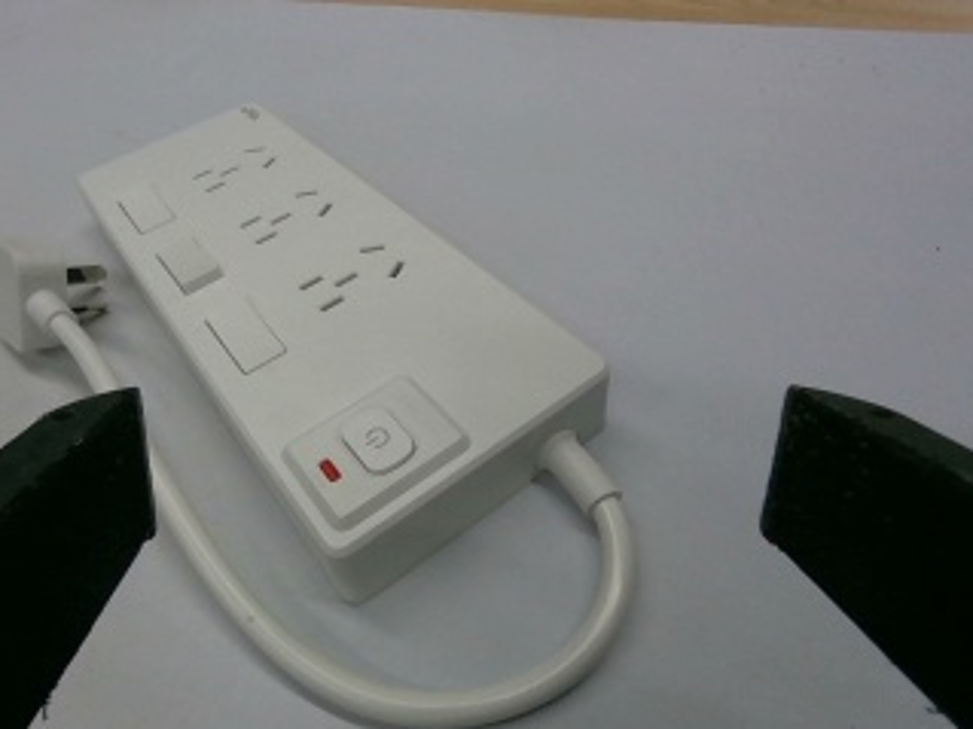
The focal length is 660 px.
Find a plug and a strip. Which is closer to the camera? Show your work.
Plug: pixel (28, 291), depth: about 21.4 cm
Strip: pixel (343, 321), depth: about 19.2 cm
Depths: 19.2 < 21.4
Closer: strip
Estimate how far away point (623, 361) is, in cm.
19.9
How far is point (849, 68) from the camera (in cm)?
29.2
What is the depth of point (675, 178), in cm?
25.6
